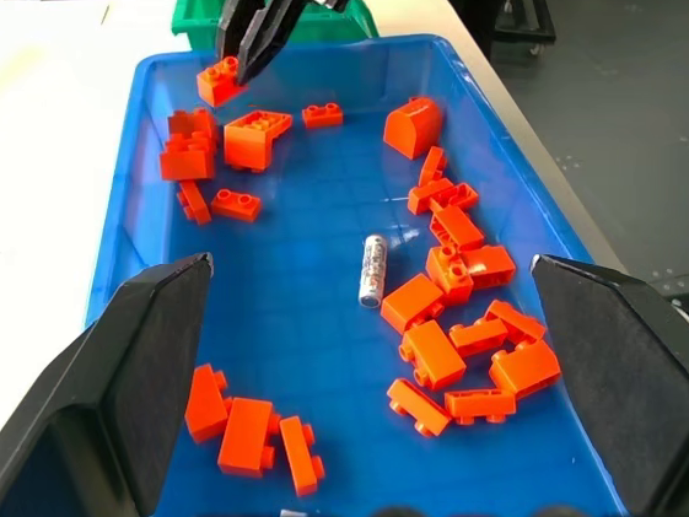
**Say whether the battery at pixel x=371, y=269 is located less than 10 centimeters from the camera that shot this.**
no

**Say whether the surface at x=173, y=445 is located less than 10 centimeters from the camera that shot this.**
yes

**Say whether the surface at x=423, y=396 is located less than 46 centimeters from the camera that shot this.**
yes

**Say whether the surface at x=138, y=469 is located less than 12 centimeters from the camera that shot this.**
yes

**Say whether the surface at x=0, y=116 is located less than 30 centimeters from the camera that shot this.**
no

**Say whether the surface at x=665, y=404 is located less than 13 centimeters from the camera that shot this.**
yes

